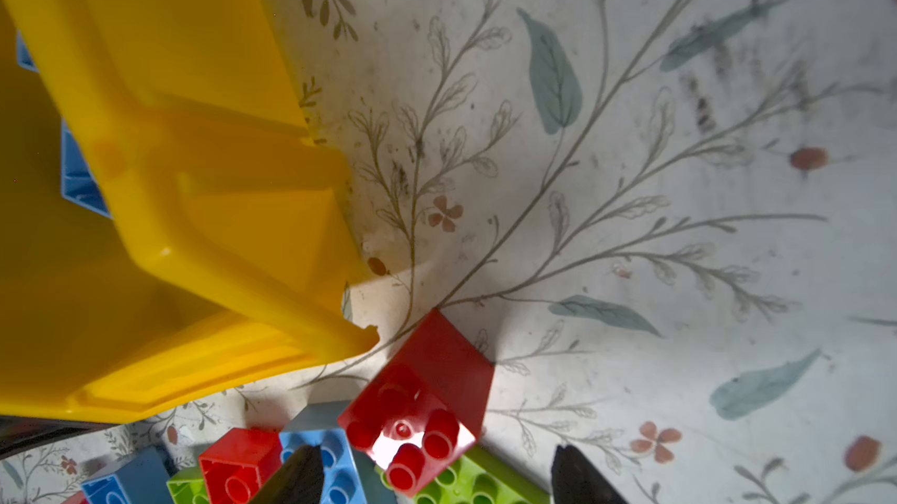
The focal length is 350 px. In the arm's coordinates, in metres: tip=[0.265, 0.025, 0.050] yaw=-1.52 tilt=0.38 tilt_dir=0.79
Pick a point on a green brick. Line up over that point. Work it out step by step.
Green brick: at (186, 486)
Spot straight below the gripper: (444, 465)
Offset right in the picture ~ -0.146 m
Offset up in the picture ~ -0.072 m
Picture right, in the arm's axes = (cos(yaw), sin(yaw)) = (cos(-1.52), sin(-1.52)) = (0.051, -0.999)
Picture up, in the arm's axes = (-sin(yaw), cos(yaw)) = (0.999, 0.051)
Move = offset right * picture right + offset up * picture up = -0.146 * (0.051, -0.999) + (-0.072) * (0.999, 0.051) = (-0.079, 0.142) m
New position = tip + move = (0.265, 0.025) + (-0.079, 0.142) = (0.186, 0.167) m
Distance to move = sqrt((-0.079)**2 + 0.142**2) = 0.162 m
Lined up already (within 0.02 m)? 0.162 >= 0.02, so no
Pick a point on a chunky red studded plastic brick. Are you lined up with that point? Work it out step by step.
Chunky red studded plastic brick: at (412, 421)
Spot straight below the gripper: (444, 465)
Offset right in the picture ~ -0.010 m
Offset up in the picture ~ 0.009 m
Picture right, in the arm's axes = (cos(yaw), sin(yaw)) = (cos(-1.52), sin(-1.52)) = (0.051, -0.999)
Picture up, in the arm's axes = (-sin(yaw), cos(yaw)) = (0.999, 0.051)
Move = offset right * picture right + offset up * picture up = -0.010 * (0.051, -0.999) + 0.009 * (0.999, 0.051) = (0.008, 0.010) m
New position = tip + move = (0.265, 0.025) + (0.008, 0.010) = (0.273, 0.035) m
Distance to move = sqrt(0.008**2 + 0.010**2) = 0.013 m
Lined up (within 0.02 m)? 0.013 < 0.02, so yes
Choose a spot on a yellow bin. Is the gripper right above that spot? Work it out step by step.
Yellow bin: at (85, 338)
Spot straight below the gripper: (444, 465)
Offset right in the picture ~ -0.146 m
Offset up in the picture ~ 0.014 m
Picture right, in the arm's axes = (cos(yaw), sin(yaw)) = (cos(-1.52), sin(-1.52)) = (0.051, -0.999)
Picture up, in the arm's axes = (-sin(yaw), cos(yaw)) = (0.999, 0.051)
Move = offset right * picture right + offset up * picture up = -0.146 * (0.051, -0.999) + 0.014 * (0.999, 0.051) = (0.007, 0.147) m
New position = tip + move = (0.265, 0.025) + (0.007, 0.147) = (0.272, 0.172) m
Distance to move = sqrt(0.007**2 + 0.147**2) = 0.147 m
Lined up (within 0.02 m)? 0.147 >= 0.02, so no
